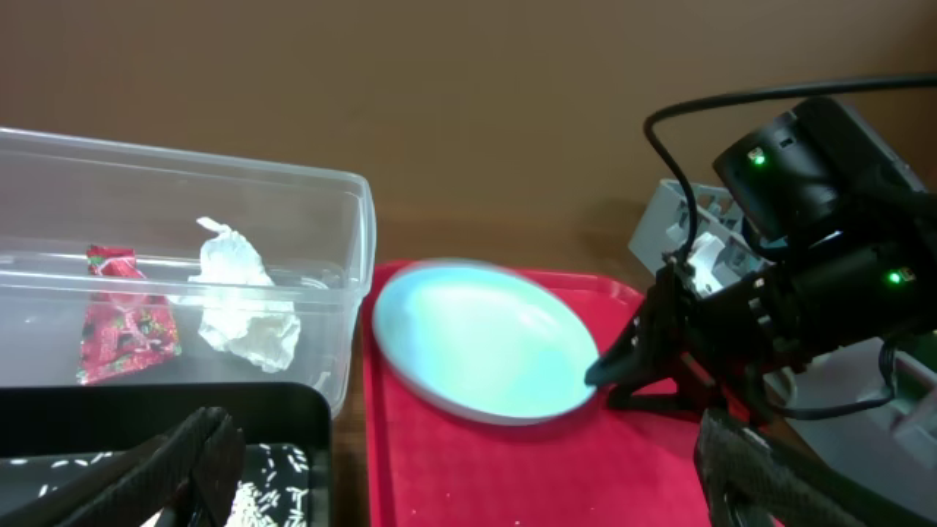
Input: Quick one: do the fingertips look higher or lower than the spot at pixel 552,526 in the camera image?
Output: higher
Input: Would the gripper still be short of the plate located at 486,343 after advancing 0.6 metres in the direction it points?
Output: nope
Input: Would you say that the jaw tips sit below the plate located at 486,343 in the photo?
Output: yep
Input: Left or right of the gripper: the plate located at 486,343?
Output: right
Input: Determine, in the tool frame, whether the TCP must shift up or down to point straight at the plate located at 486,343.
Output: down
